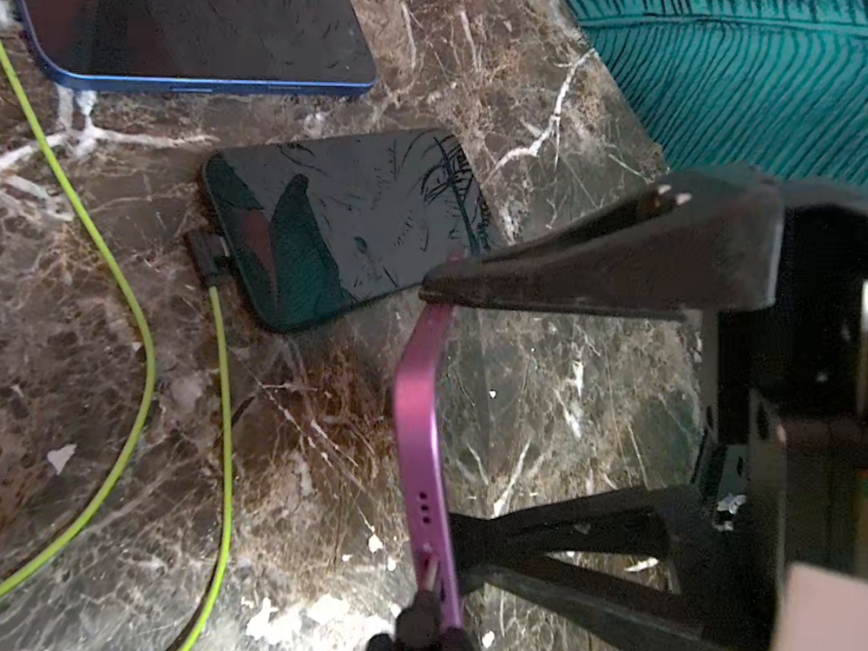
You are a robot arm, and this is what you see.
> Edge to edge, how wide is the black phone near column 343, row 213?
0.072 m, roughly.
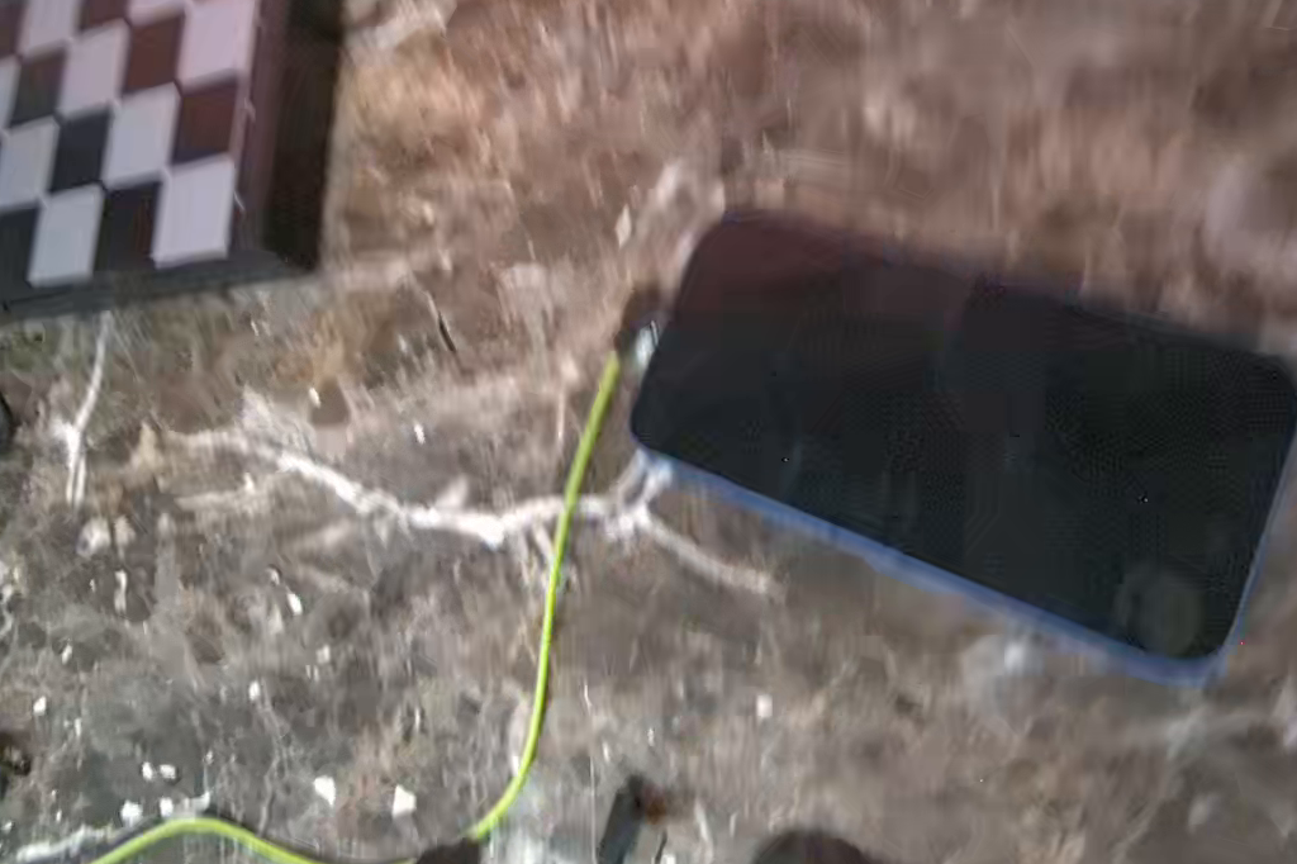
> Edge to edge, how wide is the phone near column 1032, row 447?
0.070 m, roughly.
